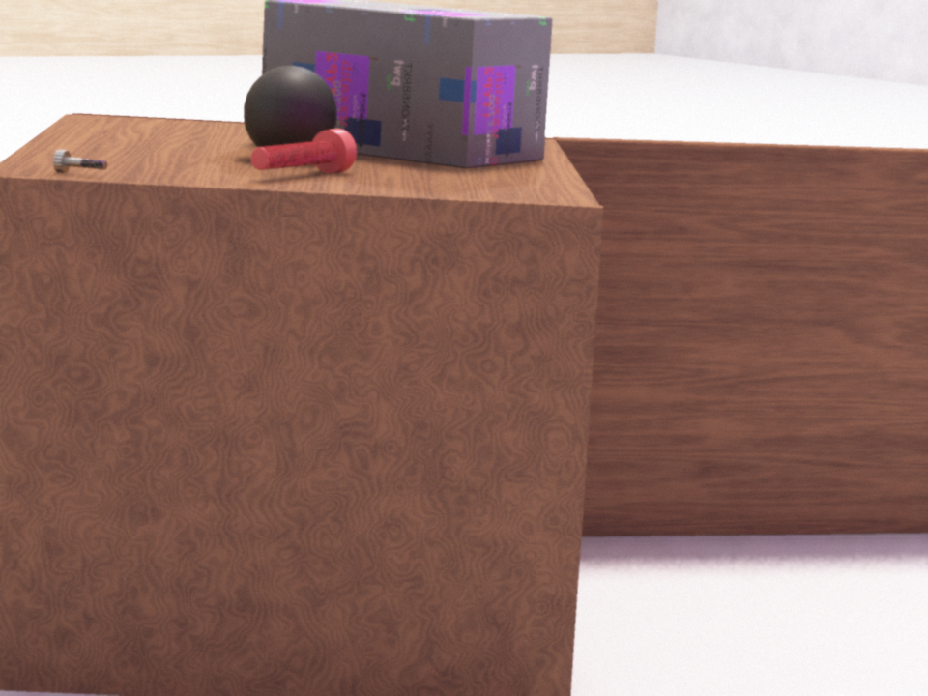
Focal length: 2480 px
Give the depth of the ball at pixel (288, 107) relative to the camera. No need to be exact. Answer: It's roughly 1104 millimetres from the lens.
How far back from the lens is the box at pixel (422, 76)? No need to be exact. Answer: I'd say 1142 millimetres.
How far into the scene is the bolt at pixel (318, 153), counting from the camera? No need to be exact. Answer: That's 1071 millimetres.
